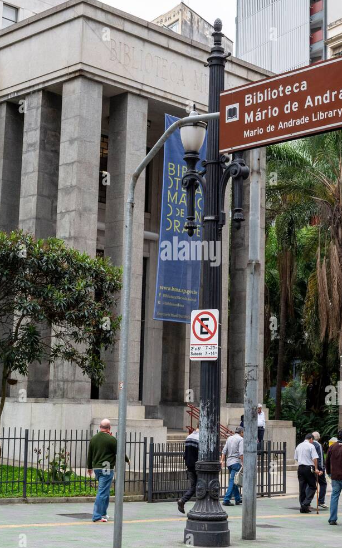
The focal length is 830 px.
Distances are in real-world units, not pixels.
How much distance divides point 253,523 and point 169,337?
19.9 meters

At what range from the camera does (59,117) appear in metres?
28.6

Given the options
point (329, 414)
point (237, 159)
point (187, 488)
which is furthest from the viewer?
point (329, 414)

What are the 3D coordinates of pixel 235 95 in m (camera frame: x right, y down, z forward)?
(0.90, -2.50, 11.59)

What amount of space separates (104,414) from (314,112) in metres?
16.2

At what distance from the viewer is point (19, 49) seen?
28617mm

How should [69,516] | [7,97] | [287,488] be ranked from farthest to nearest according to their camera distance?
[7,97]
[287,488]
[69,516]

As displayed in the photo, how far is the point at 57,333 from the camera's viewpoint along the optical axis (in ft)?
76.7

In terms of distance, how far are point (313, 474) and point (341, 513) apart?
1.22 meters

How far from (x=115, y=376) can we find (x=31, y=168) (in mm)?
7378

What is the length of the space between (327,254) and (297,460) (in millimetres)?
17594

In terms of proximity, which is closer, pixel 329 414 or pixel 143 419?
pixel 143 419

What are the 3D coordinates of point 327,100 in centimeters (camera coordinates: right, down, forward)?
(189, -209, 1000)

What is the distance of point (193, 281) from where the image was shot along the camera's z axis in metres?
26.8

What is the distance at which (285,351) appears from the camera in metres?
42.4

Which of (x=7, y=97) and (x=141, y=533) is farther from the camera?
(x=7, y=97)

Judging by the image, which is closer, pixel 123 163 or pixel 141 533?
pixel 141 533

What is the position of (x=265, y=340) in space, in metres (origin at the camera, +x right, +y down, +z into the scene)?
(4.38, 3.06, 38.24)

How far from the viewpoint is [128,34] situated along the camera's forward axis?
27591mm

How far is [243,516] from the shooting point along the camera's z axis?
1342 centimetres

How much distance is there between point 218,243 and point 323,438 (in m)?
27.2

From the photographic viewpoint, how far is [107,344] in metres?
21.8

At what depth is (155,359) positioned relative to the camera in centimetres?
3267
